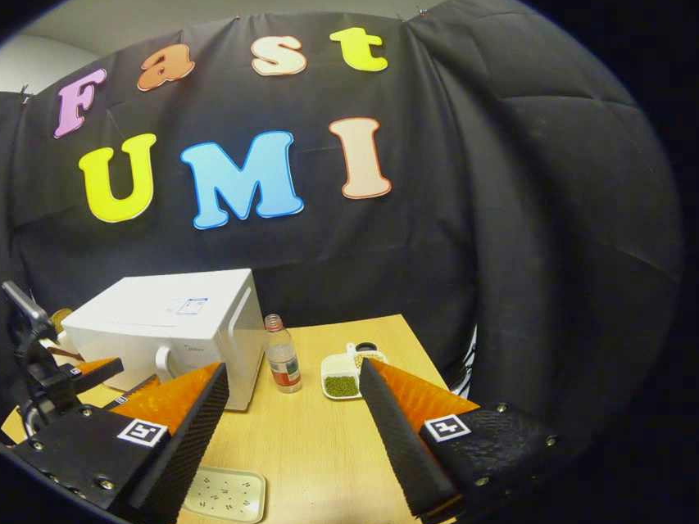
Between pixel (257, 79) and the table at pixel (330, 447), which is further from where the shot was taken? pixel (257, 79)
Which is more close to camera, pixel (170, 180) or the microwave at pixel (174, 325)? the microwave at pixel (174, 325)
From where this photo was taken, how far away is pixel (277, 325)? 44.3 cm
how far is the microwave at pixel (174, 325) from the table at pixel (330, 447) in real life 36.7 cm
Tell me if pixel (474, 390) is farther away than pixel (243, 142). yes
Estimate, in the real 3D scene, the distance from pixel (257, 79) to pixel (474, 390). 145.6 cm
